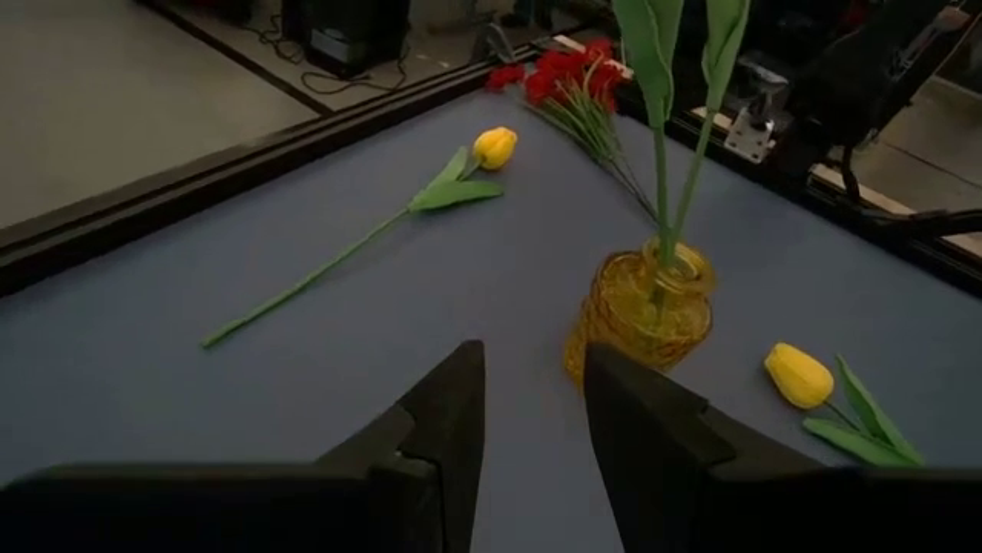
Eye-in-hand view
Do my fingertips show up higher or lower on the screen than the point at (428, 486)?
Higher

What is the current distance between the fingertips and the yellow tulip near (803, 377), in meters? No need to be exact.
~0.33m

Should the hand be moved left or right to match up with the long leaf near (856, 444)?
Right

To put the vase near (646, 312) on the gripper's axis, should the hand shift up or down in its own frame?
Down

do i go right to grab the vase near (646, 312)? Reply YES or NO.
YES

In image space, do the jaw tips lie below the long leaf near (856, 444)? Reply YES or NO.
NO

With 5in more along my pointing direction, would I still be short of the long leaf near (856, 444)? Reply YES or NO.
YES

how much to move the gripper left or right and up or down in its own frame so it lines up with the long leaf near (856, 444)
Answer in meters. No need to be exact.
0.24m right and 0.17m down

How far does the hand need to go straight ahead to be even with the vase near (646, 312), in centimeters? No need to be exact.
~16cm

